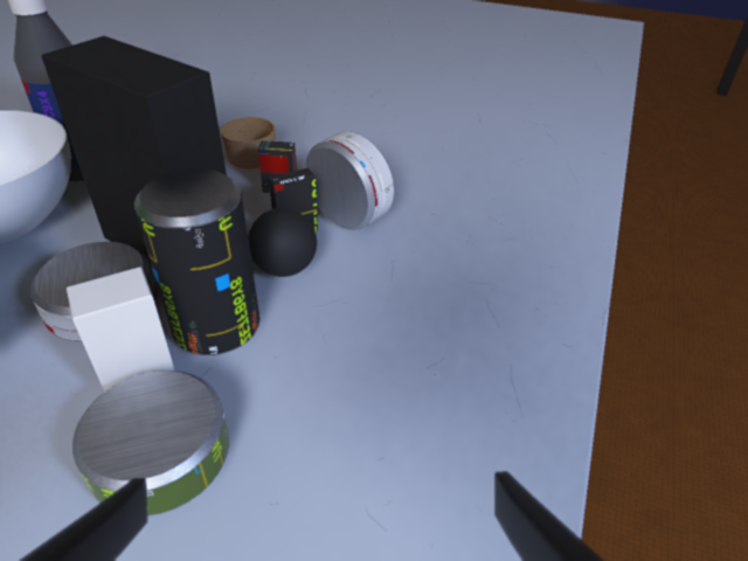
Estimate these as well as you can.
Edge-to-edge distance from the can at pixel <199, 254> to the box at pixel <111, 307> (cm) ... 0.9
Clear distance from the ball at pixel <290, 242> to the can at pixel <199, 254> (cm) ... 2.2
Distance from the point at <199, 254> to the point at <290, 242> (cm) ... 10.6
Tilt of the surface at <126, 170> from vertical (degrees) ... 0
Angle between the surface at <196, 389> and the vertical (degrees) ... 89
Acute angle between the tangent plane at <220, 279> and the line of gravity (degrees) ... 0
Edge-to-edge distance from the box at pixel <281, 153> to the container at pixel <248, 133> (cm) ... 3.2
